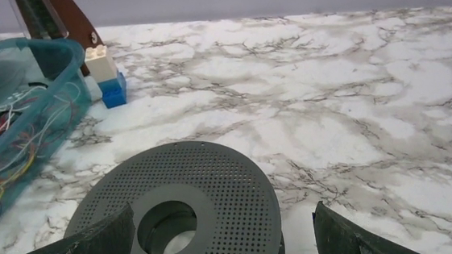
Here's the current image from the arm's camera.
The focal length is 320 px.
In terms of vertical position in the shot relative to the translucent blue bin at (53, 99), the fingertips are further down.
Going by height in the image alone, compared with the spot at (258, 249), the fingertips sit higher.
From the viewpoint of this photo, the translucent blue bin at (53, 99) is 42.4 centimeters away.
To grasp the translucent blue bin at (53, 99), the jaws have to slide left.
